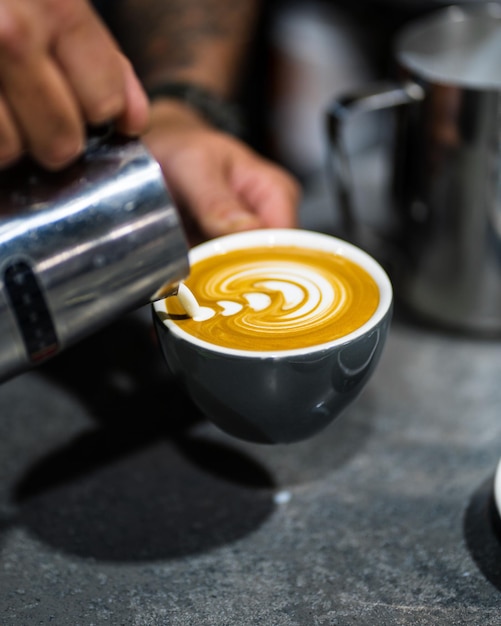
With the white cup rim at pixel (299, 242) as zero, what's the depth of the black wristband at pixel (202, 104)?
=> 23.0cm
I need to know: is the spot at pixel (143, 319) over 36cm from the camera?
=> yes
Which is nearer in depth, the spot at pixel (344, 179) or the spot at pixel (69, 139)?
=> the spot at pixel (69, 139)
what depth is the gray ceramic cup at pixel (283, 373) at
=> 48.0cm
